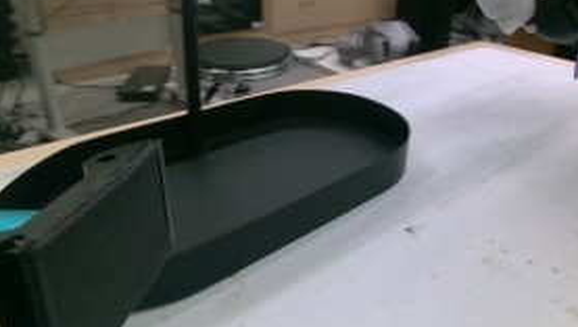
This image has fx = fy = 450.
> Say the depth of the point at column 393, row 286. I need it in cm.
25.0 cm
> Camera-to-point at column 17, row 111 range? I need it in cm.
204.7 cm
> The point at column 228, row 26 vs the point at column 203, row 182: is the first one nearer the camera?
no
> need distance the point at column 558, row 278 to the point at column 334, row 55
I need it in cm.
269.1 cm
